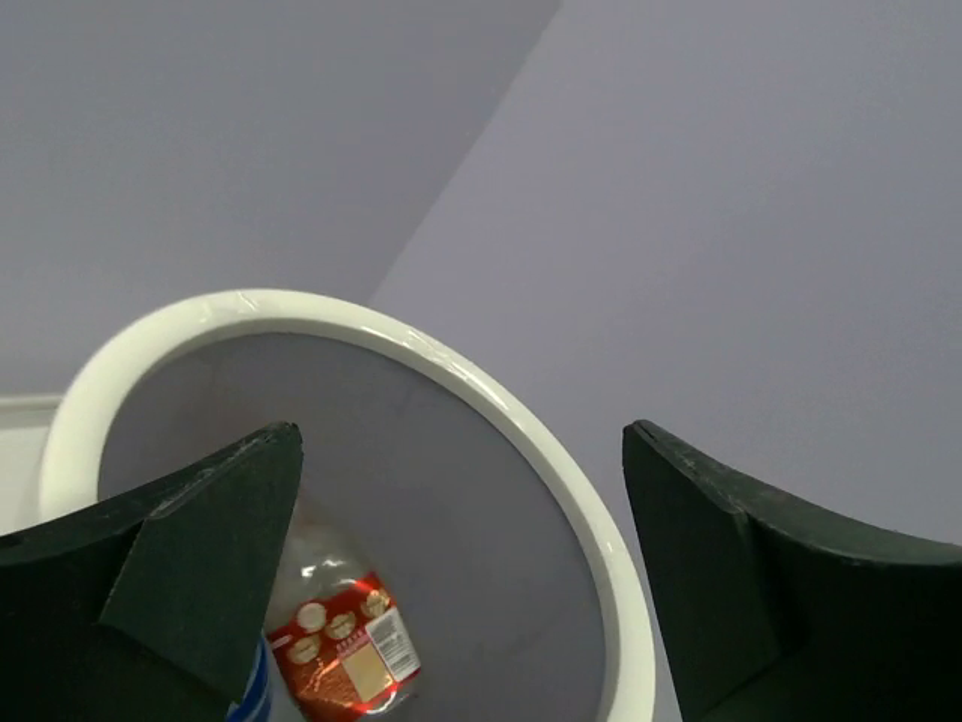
Would cropping away the right half of this picture keep the bottle @ (319, 579) in view?
Answer: Yes.
Panning which way, left or right, would be a mistake if you want the bottle @ (319, 579) centred in the shot?
Answer: Right.
